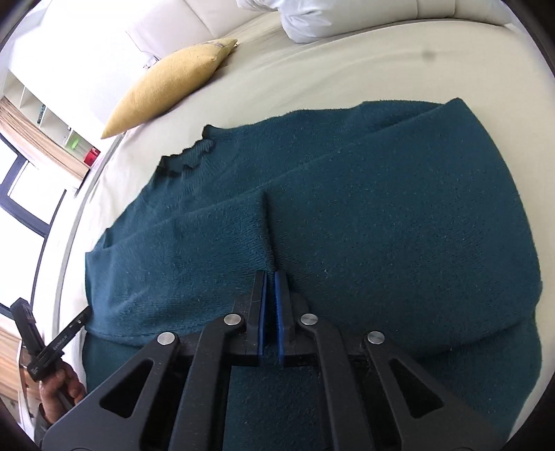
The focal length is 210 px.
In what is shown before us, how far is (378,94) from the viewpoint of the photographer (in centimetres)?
14.8

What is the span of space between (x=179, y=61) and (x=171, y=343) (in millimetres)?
590

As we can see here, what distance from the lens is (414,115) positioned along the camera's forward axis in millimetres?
119

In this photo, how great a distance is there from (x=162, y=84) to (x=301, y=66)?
33.9cm

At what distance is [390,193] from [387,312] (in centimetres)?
6.6

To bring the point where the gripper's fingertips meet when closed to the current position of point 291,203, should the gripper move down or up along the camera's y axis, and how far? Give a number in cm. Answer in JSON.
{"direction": "up", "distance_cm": 5.0}

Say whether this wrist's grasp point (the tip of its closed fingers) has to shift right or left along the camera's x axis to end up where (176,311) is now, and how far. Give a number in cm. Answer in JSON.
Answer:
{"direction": "left", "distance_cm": 7.0}

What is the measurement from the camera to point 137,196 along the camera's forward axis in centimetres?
26.6

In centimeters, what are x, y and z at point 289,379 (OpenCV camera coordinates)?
(0.9, 7.9, 8.9)

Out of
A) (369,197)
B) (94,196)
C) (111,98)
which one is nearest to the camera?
(369,197)

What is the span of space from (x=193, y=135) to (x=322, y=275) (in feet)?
0.857

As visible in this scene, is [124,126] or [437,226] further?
[124,126]

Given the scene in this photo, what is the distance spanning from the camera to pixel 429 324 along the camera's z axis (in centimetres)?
7.2

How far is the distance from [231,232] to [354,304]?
3.59 inches

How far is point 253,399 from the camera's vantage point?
0.089 meters

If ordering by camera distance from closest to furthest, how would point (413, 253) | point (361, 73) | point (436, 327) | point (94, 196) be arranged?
point (436, 327)
point (413, 253)
point (361, 73)
point (94, 196)

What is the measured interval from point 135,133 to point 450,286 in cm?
75.9

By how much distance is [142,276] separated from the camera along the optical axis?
0.576 ft

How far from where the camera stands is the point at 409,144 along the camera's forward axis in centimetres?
11.3

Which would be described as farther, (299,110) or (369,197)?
(299,110)

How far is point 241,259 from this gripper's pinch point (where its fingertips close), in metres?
0.025

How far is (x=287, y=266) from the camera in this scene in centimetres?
12.1

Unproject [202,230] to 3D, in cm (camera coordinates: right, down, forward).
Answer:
(-5.4, 0.5, 16.2)

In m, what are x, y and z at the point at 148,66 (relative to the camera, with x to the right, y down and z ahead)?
(-1.047, -1.345, 1.229)

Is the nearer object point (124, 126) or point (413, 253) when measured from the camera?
point (413, 253)

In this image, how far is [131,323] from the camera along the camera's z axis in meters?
0.156

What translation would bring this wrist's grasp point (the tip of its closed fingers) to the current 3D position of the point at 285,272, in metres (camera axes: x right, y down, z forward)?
(0.006, -0.012, -0.019)
